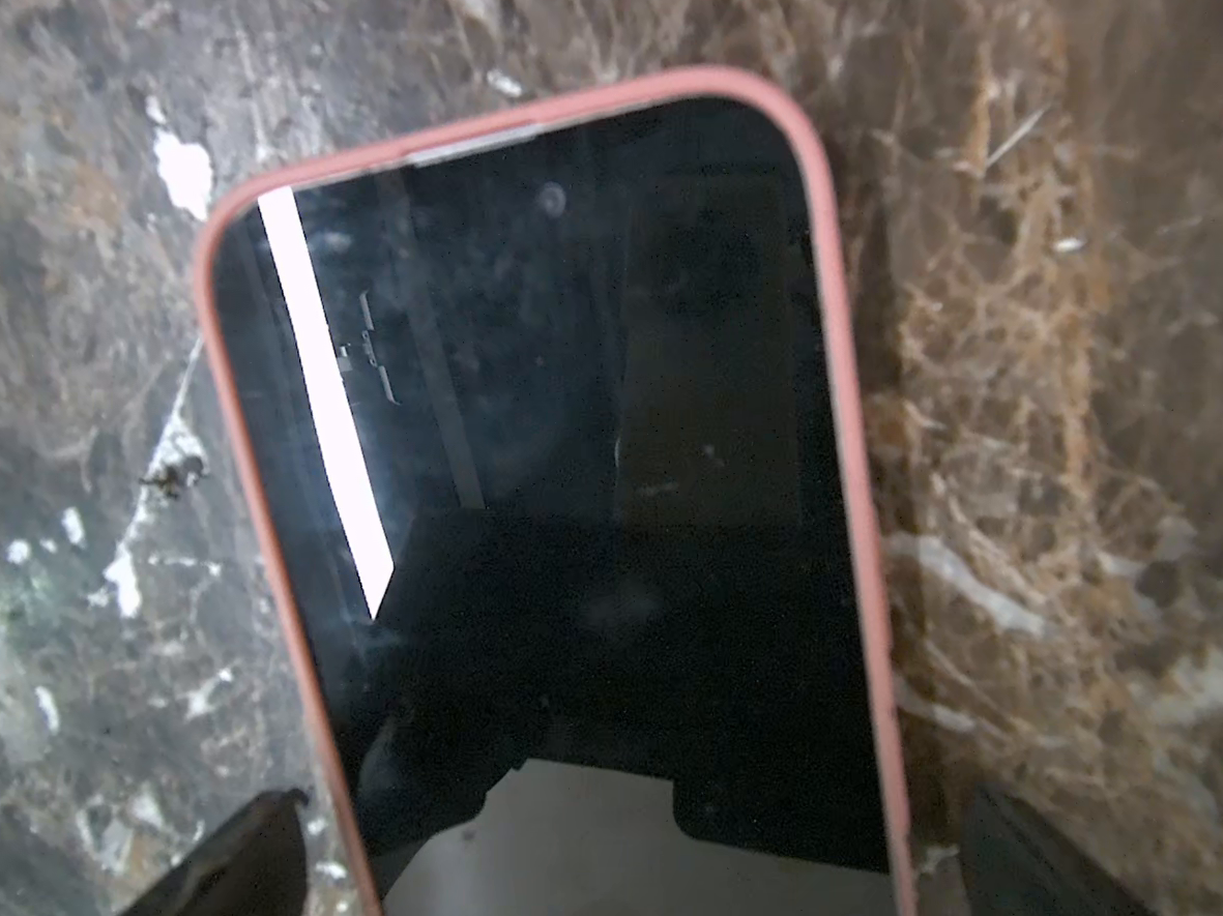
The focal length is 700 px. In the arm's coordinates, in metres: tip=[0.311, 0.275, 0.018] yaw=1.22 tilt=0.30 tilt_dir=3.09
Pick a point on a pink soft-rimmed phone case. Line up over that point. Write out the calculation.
Pink soft-rimmed phone case: at (851, 458)
Spot straight below the gripper: (622, 825)
Offset right in the image ≈ 0.026 m
Offset up in the image ≈ 0.050 m
Image right, in the arm's axes = (cos(yaw), sin(yaw)) = (cos(1.22), sin(1.22)) = (0.344, 0.939)
Image up, in the arm's axes = (-sin(yaw), cos(yaw)) = (-0.939, 0.344)
Move = offset right × image right + offset up × image up = 0.026 × (0.344, 0.939) + 0.050 × (-0.939, 0.344) = (-0.038, 0.042) m
Goal = tip + move = (0.311, 0.275) + (-0.038, 0.042) = (0.273, 0.317) m
Distance to move = √((-0.038)² + 0.042²) = 0.057 m
Lined up already (within 0.02 m)? 0.057 ≥ 0.02, so no
